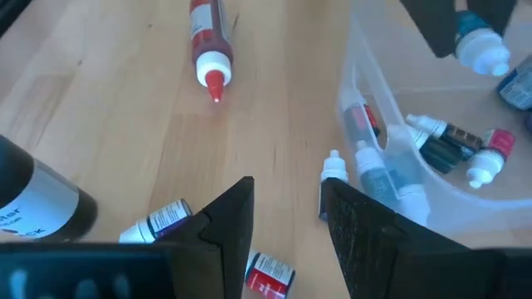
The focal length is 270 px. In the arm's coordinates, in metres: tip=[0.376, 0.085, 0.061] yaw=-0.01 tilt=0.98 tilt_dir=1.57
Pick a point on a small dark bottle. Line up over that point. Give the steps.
Small dark bottle: at (48, 211)
Spot straight below the gripper: (283, 244)
Offset right in the image: about -0.119 m
Offset up in the image: about 0.003 m
Image right, in the arm's axes = (cos(yaw), sin(yaw)) = (cos(-0.01), sin(-0.01)) = (1.000, -0.010)
Image up, in the arm's axes = (-sin(yaw), cos(yaw)) = (0.010, 1.000)
Move = offset right * image right + offset up * image up = -0.119 * (1.000, -0.010) + 0.003 * (0.010, 1.000) = (-0.119, 0.004) m
Goal = tip + move = (0.376, 0.085) + (-0.119, 0.004) = (0.257, 0.089) m
Distance to move = sqrt((-0.119)^2 + 0.004^2) = 0.119 m
Lined up before moving (within 0.02 m)? 0.119 >= 0.02, so no
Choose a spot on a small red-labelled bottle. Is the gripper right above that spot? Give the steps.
Small red-labelled bottle: at (209, 29)
Spot straight below the gripper: (283, 244)
Offset right in the image: about -0.058 m
Offset up in the image: about 0.161 m
Image right, in the arm's axes = (cos(yaw), sin(yaw)) = (cos(-0.01), sin(-0.01)) = (1.000, -0.010)
Image up, in the arm's axes = (-sin(yaw), cos(yaw)) = (0.010, 1.000)
Move = offset right * image right + offset up * image up = -0.058 * (1.000, -0.010) + 0.161 * (0.010, 1.000) = (-0.056, 0.162) m
Goal = tip + move = (0.376, 0.085) + (-0.056, 0.162) = (0.320, 0.247) m
Distance to move = sqrt((-0.056)^2 + 0.162^2) = 0.171 m
Lined up (within 0.02 m)? 0.171 >= 0.02, so no
